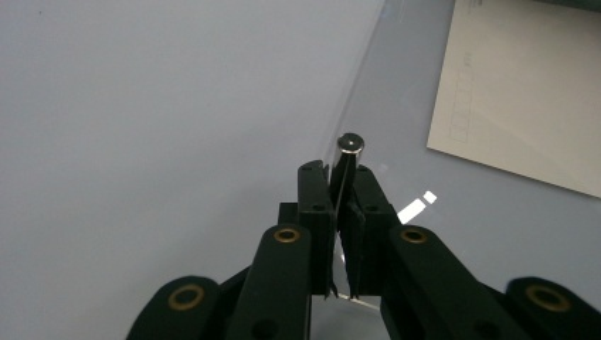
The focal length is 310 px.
which is deeper the shiny post at [350, 150] or the paper at [526, 92]
Reply in plain English. That's the paper.
Work out how far the spot at pixel [99, 199] is from the camera's viewpoint. Reply in plain English. The depth is 14 centimetres.
Is the spot at pixel [183, 19] more in the foreground than the spot at pixel [163, 187]? Reply YES or NO. NO.
quick check: the spot at pixel [476, 38] or the spot at pixel [518, 245] closer to cam? Reply in plain English. That would be the spot at pixel [518, 245].
Tell me the distance from the viewpoint to the spot at pixel [478, 251]. Reply in plain English. Roughly 13 centimetres from the viewpoint.
